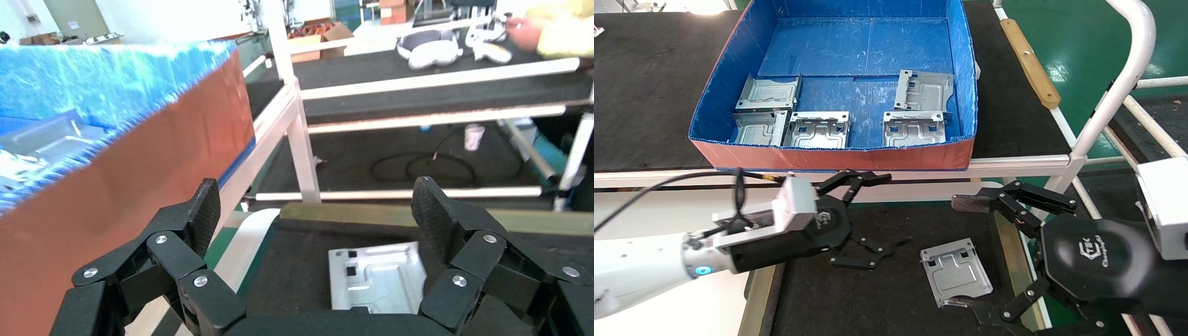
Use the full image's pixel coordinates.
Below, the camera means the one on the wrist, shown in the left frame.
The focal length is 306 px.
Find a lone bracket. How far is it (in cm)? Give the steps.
Location: (374, 277)
Edges: (330, 282), (426, 276)
Apparent size = √((426 − 330)² + (282 − 276)²) = 96 px
Actual size ≈ 11.8 cm
Distance from the camera = focal length × actual size ÷ apparent size = 306 × 11.8 ÷ 96 = 37.6 cm
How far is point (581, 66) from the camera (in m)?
0.734
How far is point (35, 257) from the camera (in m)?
0.110
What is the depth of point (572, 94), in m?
0.745
